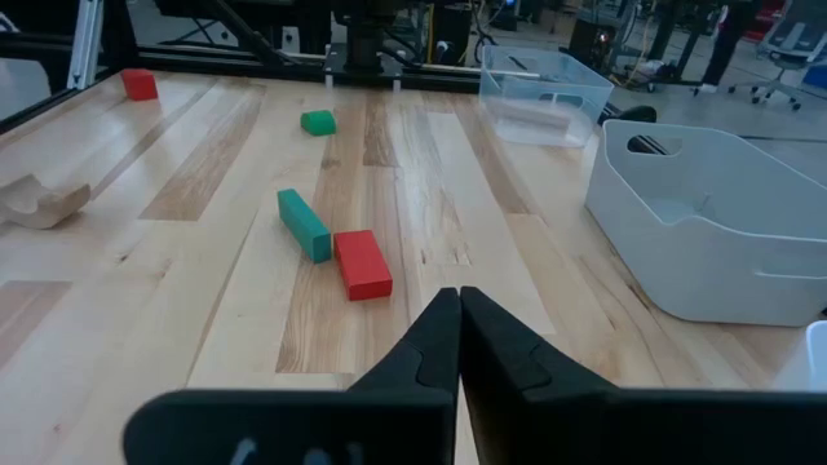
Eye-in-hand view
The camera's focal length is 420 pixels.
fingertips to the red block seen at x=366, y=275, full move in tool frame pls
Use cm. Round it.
It's 5 centimetres left, 7 centimetres down and 16 centimetres forward.
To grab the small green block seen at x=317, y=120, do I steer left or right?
Should be left.
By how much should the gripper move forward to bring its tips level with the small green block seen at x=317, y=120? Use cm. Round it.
Close to 42 centimetres.
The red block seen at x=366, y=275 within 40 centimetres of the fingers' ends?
yes
